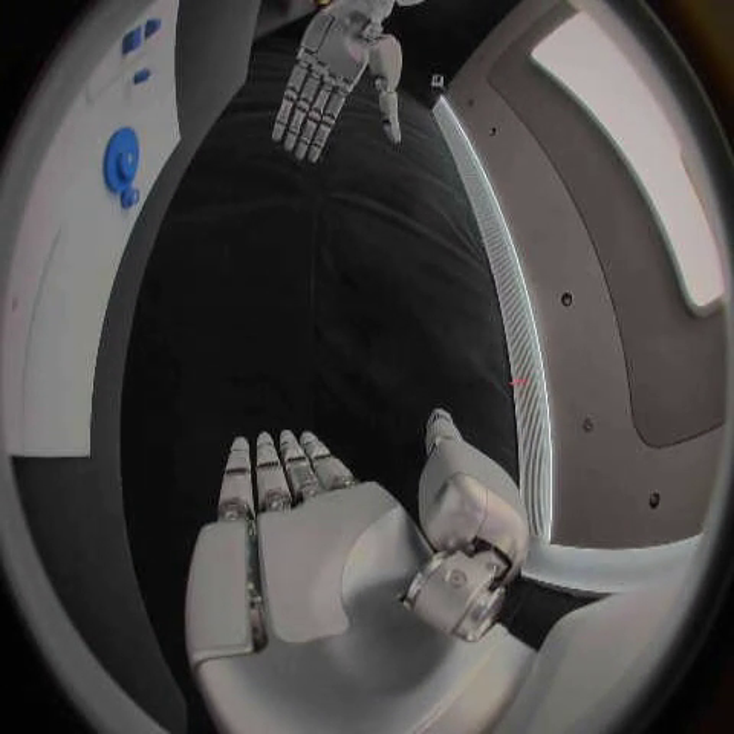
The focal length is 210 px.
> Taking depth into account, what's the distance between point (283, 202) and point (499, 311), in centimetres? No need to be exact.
135cm
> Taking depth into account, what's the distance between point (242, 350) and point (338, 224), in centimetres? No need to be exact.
57cm
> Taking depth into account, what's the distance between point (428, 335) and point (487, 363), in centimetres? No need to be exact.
43cm
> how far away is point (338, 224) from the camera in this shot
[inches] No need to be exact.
31in
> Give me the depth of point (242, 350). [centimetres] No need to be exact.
56cm
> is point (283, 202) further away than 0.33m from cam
yes
